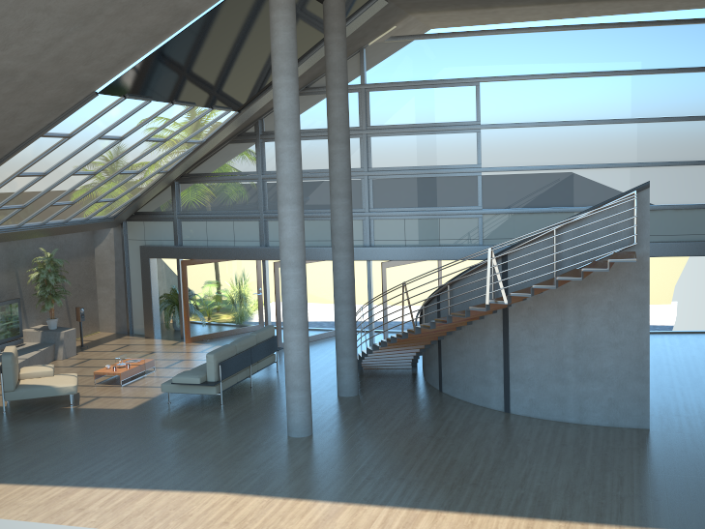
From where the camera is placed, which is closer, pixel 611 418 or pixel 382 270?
pixel 611 418

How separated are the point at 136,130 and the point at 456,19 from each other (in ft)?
24.4

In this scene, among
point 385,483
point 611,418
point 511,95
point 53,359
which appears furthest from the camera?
point 53,359

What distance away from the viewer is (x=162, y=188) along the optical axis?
2027 cm

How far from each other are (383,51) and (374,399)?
25.2ft

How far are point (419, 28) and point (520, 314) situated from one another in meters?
8.52

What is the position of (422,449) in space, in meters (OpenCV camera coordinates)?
(0.98, 2.60, 12.05)

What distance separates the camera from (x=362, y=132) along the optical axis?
18467mm

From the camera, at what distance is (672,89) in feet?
56.2

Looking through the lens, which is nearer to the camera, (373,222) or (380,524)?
(380,524)

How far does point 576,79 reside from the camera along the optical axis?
17.4 m

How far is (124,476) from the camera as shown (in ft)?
37.6

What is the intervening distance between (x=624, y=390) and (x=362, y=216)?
7.76 m

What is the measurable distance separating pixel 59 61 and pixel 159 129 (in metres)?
4.68

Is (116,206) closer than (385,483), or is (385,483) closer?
(385,483)

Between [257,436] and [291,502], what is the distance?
2728 millimetres

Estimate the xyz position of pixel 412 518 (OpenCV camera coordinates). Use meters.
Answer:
(0.68, 2.86, 9.67)

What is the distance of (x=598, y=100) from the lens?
56.9ft

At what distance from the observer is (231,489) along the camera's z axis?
10.8 m

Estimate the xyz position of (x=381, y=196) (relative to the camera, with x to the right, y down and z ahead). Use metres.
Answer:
(0.63, -1.47, 18.57)

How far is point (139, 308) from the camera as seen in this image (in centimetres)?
2159

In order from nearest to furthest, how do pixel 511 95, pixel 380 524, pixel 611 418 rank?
pixel 380 524, pixel 611 418, pixel 511 95

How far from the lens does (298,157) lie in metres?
12.4
